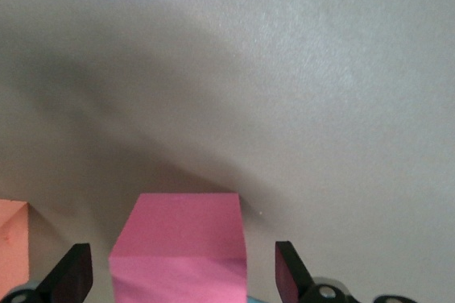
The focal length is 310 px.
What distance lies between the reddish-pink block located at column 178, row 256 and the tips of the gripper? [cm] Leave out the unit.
3.9
